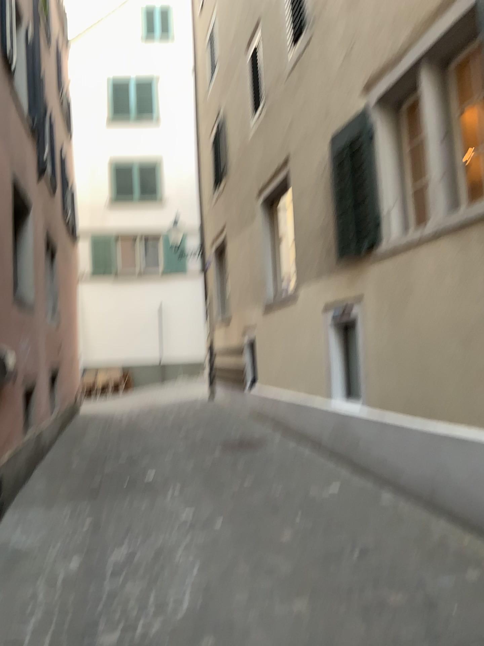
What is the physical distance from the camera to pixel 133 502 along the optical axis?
4.95 metres

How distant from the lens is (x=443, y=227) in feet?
14.1

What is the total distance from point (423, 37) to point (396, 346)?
2.58m

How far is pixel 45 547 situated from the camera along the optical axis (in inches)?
156

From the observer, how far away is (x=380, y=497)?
4742 mm

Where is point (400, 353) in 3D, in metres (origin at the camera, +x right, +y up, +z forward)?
(1.44, -0.29, 4.92)

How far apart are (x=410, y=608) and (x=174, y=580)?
4.64ft

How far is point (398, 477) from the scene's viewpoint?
16.0 ft

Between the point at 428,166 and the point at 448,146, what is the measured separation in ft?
0.71

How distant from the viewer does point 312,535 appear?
395 cm

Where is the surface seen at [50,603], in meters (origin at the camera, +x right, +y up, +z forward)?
(-1.12, -1.64, 3.15)

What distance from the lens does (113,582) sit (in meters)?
3.38

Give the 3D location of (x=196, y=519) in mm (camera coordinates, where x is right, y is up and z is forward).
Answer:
(-379, -1621, 4418)

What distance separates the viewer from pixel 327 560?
351 centimetres

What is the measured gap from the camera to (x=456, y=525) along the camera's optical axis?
4.03 meters
